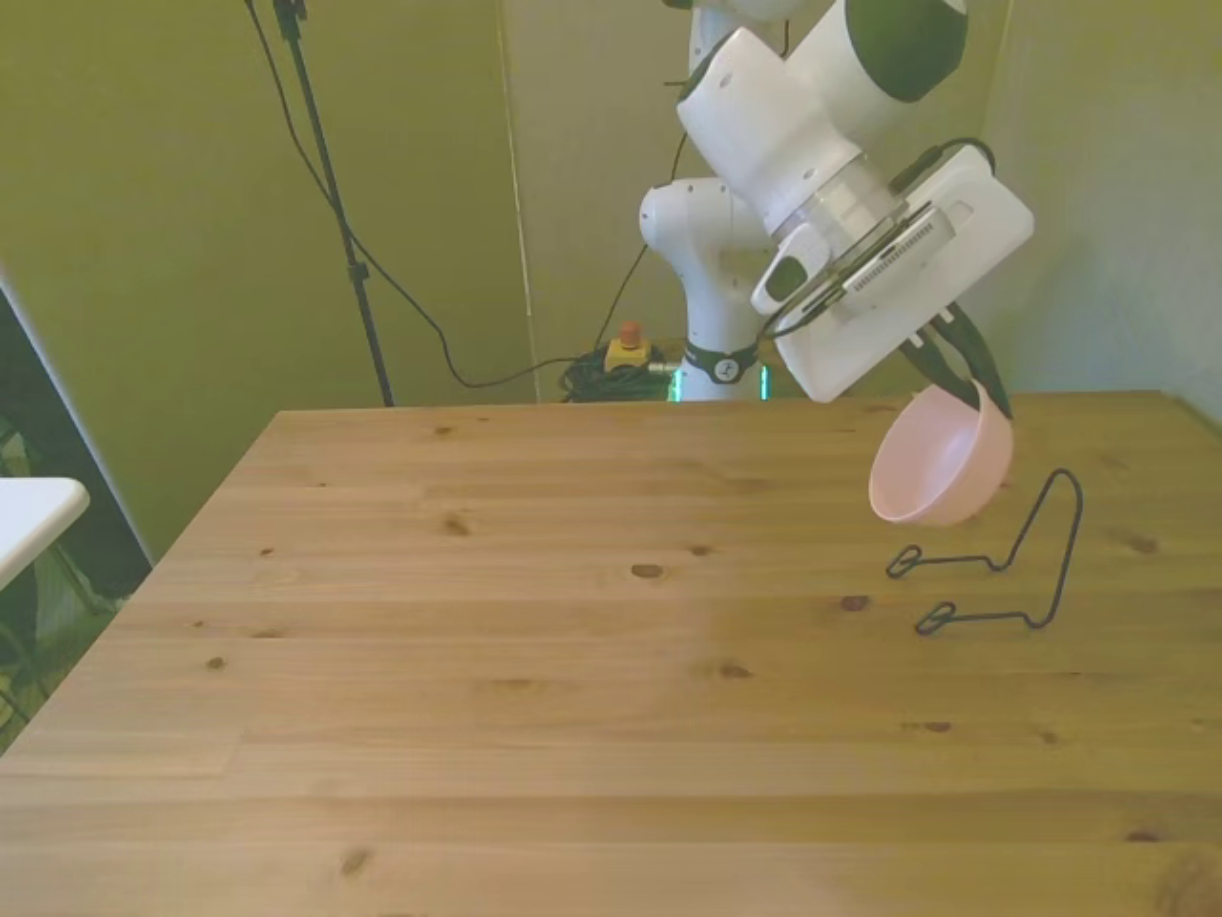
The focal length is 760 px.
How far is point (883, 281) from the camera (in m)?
0.556
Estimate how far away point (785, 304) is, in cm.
55.6
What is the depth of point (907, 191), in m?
0.552
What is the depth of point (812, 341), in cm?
57.2
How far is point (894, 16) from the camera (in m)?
0.512
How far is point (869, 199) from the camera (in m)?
0.525
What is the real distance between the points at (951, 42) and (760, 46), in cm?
13.1
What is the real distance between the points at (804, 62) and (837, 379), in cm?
23.9
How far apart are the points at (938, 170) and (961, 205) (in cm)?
3.1
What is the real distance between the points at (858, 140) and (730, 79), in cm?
12.7
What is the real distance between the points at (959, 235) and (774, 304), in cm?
13.7
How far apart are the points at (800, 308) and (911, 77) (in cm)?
17.6
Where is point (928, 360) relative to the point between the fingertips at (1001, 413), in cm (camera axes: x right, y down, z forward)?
-5.9, -3.9, -0.9
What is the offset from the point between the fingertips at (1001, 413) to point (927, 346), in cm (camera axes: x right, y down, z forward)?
-6.1, -4.9, -1.1
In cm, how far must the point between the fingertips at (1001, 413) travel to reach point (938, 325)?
8.5
